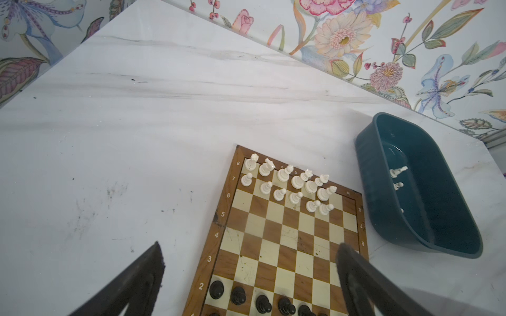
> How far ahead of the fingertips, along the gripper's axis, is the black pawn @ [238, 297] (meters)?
0.042 meters
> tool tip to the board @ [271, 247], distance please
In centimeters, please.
15.8 centimeters
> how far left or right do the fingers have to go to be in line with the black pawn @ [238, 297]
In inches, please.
0.5 inches to the left
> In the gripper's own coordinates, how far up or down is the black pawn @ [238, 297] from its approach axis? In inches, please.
4.9 inches down
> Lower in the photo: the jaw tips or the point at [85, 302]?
the point at [85, 302]
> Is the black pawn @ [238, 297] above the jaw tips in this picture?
no
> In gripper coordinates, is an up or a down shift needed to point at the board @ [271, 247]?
down
